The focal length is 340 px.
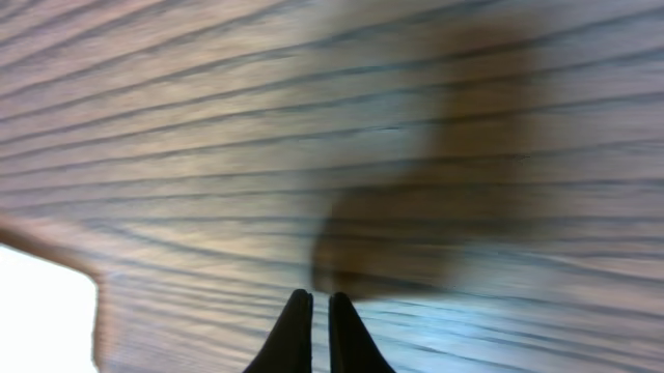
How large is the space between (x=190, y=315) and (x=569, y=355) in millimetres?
122

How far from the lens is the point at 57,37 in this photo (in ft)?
0.337

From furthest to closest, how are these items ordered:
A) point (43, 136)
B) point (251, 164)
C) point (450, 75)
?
point (43, 136)
point (251, 164)
point (450, 75)

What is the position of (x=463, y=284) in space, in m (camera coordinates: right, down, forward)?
(0.036, 0.027, 0.089)

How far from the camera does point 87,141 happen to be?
11.3 centimetres

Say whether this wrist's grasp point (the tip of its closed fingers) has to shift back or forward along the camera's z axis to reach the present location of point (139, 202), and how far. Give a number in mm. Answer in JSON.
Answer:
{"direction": "forward", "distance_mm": 21}

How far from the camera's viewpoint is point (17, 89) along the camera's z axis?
0.115 metres

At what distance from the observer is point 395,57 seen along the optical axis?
7.6cm

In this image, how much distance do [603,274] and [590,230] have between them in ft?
0.038

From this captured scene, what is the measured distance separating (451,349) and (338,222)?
0.164 ft

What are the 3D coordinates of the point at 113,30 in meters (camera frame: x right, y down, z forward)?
(-0.062, -0.044, 0.096)

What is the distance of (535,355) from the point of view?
0.090 m

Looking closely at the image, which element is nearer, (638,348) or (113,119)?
(638,348)

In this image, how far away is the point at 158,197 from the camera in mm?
112

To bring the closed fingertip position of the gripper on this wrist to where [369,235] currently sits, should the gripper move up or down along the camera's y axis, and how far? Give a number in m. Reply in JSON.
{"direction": "up", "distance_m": 0.021}

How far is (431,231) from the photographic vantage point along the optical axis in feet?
0.286

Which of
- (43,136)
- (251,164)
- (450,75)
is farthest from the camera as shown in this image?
(43,136)

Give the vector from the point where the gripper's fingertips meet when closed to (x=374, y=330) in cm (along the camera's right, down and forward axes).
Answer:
(1.4, 1.0, 0.9)

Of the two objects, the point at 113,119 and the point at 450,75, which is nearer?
the point at 450,75

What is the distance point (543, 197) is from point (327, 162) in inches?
2.04

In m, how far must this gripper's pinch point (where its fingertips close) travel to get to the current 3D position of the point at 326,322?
0.016

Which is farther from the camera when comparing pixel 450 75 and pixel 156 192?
pixel 156 192

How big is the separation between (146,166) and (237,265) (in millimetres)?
44

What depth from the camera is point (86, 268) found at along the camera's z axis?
137mm

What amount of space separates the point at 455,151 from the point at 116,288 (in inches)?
5.44

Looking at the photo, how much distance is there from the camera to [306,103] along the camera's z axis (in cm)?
8.6

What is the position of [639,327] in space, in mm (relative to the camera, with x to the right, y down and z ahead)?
(74, 34, 80)
